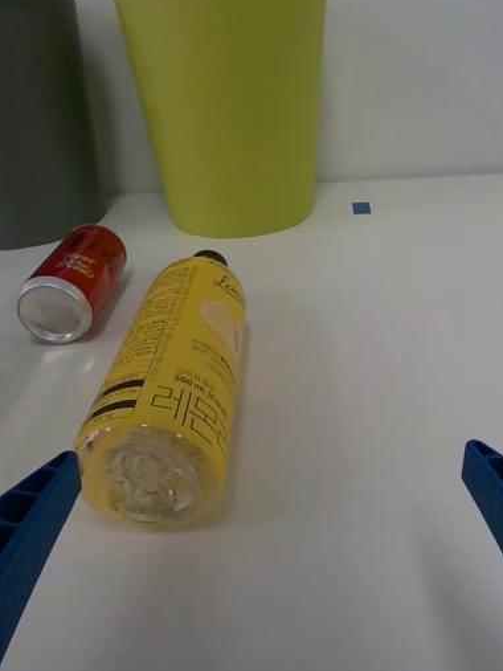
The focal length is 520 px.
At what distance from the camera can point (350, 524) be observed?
0.23 metres

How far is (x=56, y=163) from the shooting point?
0.52 metres

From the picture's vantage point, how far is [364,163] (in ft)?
2.10

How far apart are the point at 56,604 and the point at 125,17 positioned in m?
0.44

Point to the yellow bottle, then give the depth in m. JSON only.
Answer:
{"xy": [176, 391], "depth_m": 0.218}

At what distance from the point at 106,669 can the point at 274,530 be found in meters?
0.08

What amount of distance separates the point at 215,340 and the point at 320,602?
0.12 m

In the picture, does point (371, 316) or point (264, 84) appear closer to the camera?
point (371, 316)

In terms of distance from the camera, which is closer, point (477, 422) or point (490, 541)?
point (490, 541)

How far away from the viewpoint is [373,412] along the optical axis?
0.941ft

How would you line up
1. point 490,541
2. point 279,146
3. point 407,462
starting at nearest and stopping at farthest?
1. point 490,541
2. point 407,462
3. point 279,146

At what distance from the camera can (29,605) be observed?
212 millimetres

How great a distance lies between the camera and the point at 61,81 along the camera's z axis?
0.49 m

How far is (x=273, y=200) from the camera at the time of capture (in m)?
0.51

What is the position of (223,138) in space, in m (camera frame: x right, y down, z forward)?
(-0.026, -0.179, 0.464)

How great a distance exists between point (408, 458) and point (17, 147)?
17.66 inches

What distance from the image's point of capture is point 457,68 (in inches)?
22.51

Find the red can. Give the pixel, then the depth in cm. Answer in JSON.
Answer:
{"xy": [73, 281], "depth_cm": 36.2}

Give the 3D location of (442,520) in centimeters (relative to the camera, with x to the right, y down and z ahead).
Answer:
(8.3, 8.1, 22.6)
